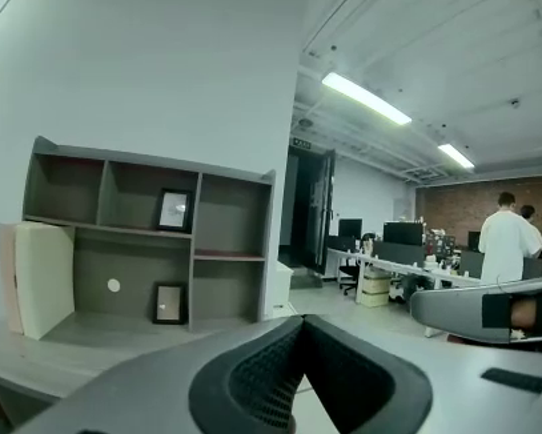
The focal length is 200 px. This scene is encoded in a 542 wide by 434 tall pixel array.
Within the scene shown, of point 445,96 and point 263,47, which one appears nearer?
point 263,47

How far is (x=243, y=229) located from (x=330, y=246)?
9.203ft

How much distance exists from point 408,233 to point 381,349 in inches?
98.67

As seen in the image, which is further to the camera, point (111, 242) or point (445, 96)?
point (445, 96)

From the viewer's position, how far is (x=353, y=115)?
2.45 m

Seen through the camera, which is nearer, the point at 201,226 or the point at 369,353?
the point at 369,353

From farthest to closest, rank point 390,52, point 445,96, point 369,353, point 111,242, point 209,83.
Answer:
point 445,96, point 390,52, point 209,83, point 111,242, point 369,353

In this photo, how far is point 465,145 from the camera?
2.45 m

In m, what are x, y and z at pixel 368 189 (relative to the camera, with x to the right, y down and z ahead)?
(1.960, -0.571, 3.774)

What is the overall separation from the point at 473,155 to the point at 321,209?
3.20 metres

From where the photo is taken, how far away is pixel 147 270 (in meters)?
0.65

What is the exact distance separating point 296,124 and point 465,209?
4.06 m

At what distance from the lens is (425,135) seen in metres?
2.32

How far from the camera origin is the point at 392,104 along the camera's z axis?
5.241ft

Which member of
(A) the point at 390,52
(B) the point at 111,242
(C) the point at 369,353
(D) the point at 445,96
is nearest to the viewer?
(C) the point at 369,353

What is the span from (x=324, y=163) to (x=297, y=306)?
7.796 ft

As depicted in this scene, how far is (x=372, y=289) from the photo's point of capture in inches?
96.86

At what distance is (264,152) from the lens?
2.572 ft

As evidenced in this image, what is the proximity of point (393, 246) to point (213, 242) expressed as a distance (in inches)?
87.73

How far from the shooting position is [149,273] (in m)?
0.65

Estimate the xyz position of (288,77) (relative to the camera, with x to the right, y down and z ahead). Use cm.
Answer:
(6.4, -63.7, 81.8)

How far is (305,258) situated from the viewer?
11.813ft

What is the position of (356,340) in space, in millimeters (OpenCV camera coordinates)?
(36, 54, 74)
